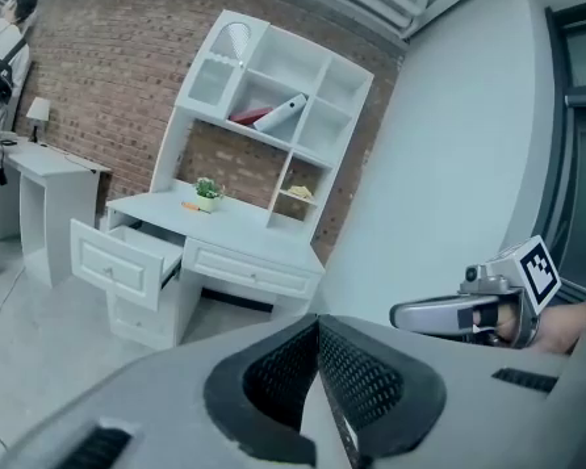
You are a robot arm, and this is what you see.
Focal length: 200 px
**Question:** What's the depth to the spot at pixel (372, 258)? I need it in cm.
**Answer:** 109.3cm or so.

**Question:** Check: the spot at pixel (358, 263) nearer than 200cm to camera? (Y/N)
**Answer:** Y

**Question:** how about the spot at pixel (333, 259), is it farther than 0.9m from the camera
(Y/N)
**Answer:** Y

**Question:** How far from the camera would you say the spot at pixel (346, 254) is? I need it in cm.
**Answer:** Close to 139.8cm.

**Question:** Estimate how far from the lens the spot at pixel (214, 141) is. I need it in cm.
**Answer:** Roughly 125.4cm from the viewpoint.

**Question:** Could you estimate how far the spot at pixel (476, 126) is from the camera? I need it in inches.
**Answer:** Its depth is about 21.9in.

